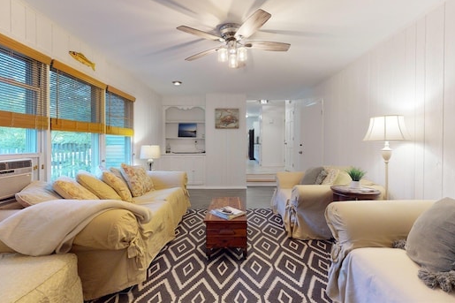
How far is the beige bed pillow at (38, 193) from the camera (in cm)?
173.9
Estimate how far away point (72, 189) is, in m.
1.899
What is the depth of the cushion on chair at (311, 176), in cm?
317.0
